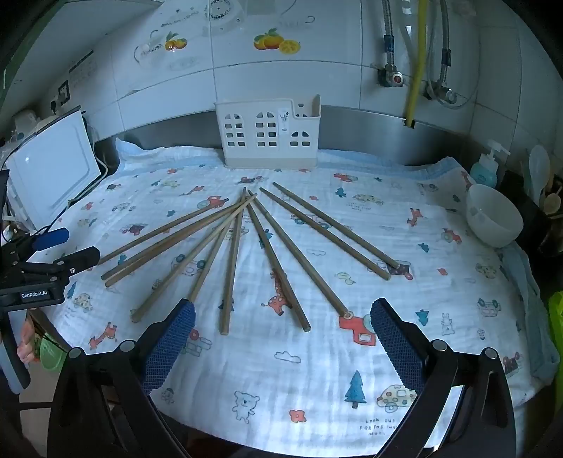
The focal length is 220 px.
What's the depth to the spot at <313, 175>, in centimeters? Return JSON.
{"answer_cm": 38.5}
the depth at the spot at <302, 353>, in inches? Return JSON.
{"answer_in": 6.5}
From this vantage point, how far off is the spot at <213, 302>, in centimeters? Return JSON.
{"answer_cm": 20.5}
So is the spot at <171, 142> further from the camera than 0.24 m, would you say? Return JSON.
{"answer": true}
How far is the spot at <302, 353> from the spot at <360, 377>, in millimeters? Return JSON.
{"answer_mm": 55}
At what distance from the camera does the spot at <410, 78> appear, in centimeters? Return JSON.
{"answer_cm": 31.6}
